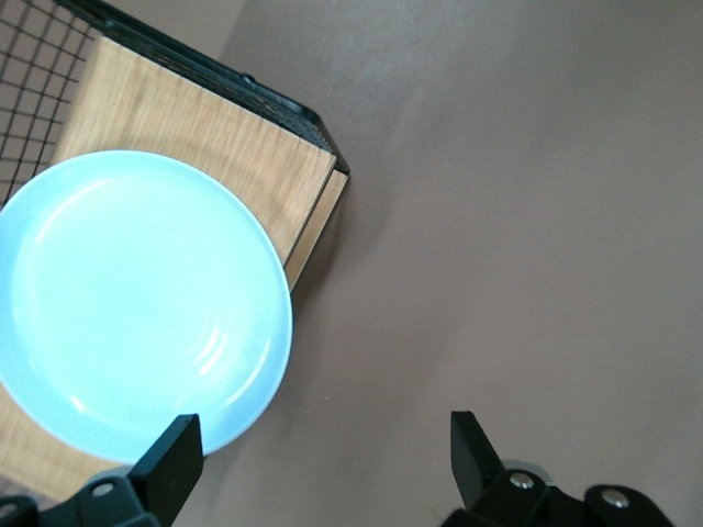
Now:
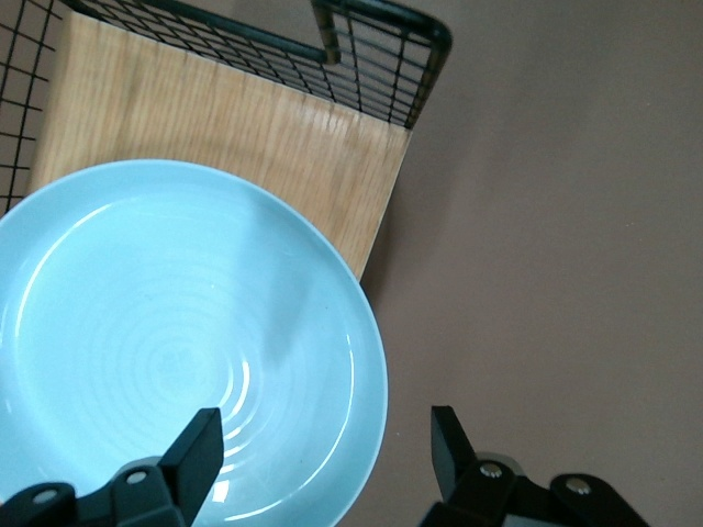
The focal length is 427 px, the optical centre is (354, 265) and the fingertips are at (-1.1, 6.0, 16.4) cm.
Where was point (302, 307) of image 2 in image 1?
[241, 271]
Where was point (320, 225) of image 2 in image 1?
[261, 214]
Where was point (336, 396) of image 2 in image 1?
[259, 341]
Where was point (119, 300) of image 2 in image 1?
[109, 248]
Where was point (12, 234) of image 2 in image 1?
[37, 191]
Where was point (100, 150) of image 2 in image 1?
[109, 138]
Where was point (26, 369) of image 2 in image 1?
[36, 289]
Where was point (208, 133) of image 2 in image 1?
[189, 137]
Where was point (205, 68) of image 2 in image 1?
[193, 90]
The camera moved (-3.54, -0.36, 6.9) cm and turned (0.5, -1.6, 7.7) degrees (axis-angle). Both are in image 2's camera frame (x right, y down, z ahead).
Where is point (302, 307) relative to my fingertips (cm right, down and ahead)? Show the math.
In image 1: (241, 271)
Lens distortion: small
Corrected for the turn = (241, 271) rotated by (-0.5, 1.6, -7.7) degrees = (256, 289)
Shift in x = 256 - 302 = -46 px
Pixels from centre = 256 - 354 = -98 px
Depth = (focal length * move right - pixels from centre * move ahead) / shift = (427 * (-3.54) - (-98) * 6.9) / (-46) = (-1511.58 - (-676.2)) / (-46) = -835.38 / (-46) = 18.2 cm
Right of the camera = (x - centre x) * depth / focal length = (302 - 354) * 18.2 / 427 = -2.2 cm
Down from the camera = (y - centre y) * depth / focal length = (307 - 265) * 18.2 / 427 = 1.8 cm
Offset = (right, down, depth) - fingertips = (-2.2, 1.8, 18.2) - (-1.1, 6.0, 16.4) = (-1.1, -4.2, 1.8) cm
If I closed now, would that point be between the fingertips? no
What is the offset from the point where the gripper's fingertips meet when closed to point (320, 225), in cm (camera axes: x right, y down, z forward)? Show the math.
In image 1: (261, 214)
Lens distortion: small
Corrected for the turn = (261, 214) rotated by (-0.5, 1.6, -7.7) degrees = (268, 230)
Shift in x = 268 - 320 = -52 px
Pixels from centre = 268 - 354 = -86 px
Depth = (focal length * move right - pixels from centre * move ahead) / shift = (427 * (-3.54) - (-86) * 6.9) / (-52) = (-1511.58 - (-593.4)) / (-52) = -918.18 / (-52) = 17.7 cm
Right of the camera = (x - centre x) * depth / focal length = (320 - 354) * 17.7 / 427 = -1.4 cm
Down from the camera = (y - centre y) * depth / focal length = (225 - 265) * 17.7 / 427 = -1.7 cm
Offset = (right, down, depth) - fingertips = (-1.4, -1.7, 17.7) - (-1.1, 6.0, 16.4) = (-0.3, -7.7, 1.3) cm
If I closed now, would that point be between the fingertips? no
